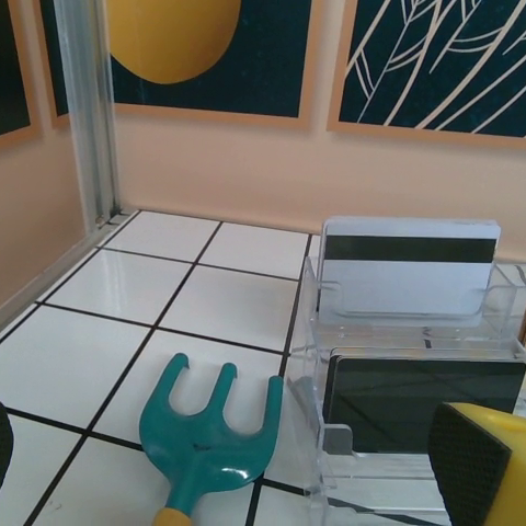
**In the left-right direction, how far is the credit cards near (x=407, y=271) from the fingers? (Unit: inches) No need to be exact.**
4 in to the right

**am I lined up on the teal rake near (x=212, y=433) to within 1.7 in
Yes or no?**
no

**how far do the fingers have to go forward to get to the credit cards near (x=407, y=271)
(Unit: inches) No need to be exact.**
5 in

